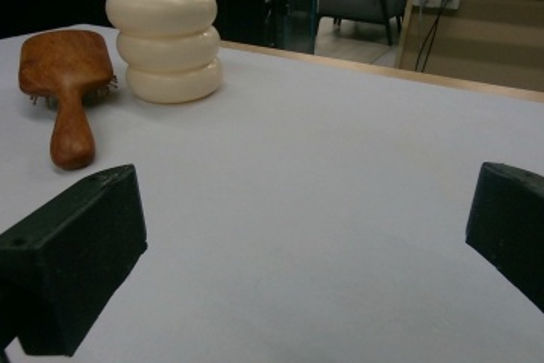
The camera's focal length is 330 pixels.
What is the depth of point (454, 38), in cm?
130.8
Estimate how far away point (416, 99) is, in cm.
35.1
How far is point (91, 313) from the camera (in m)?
0.067
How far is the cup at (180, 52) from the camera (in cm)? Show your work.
Actual size ≈ 9.6 cm
Edge pixels: (118, 52), (218, 52)
Size in pixels = 218 − 118 = 100 px
Depth = focal length × actual size / size in pixels = 330 × 9.6 / 100 = 31.7 cm
